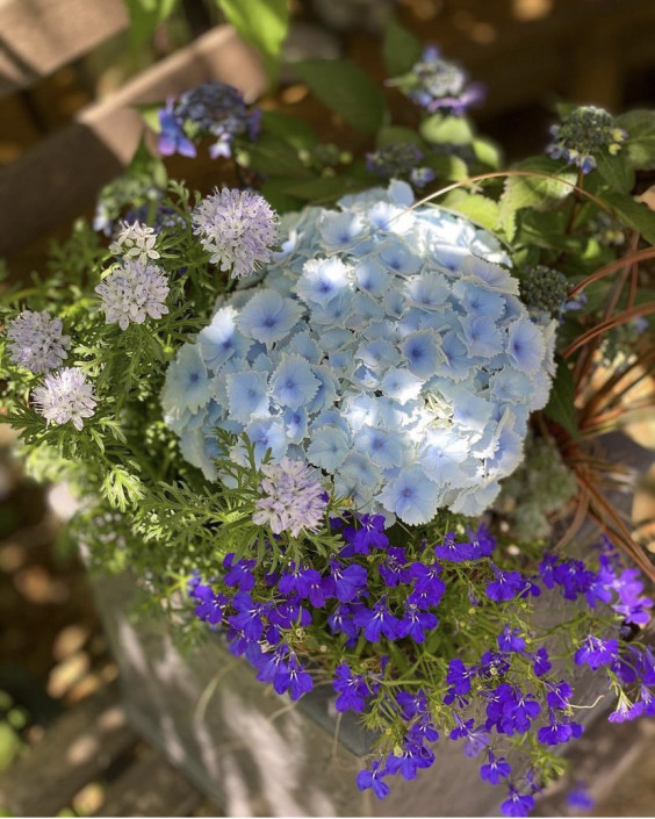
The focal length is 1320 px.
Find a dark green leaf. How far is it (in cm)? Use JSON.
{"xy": [345, 92], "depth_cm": 85.4}
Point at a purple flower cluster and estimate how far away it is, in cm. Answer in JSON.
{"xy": [206, 120], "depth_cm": 77.3}
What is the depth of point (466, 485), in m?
0.648
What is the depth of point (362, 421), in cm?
64.6
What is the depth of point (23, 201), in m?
0.919
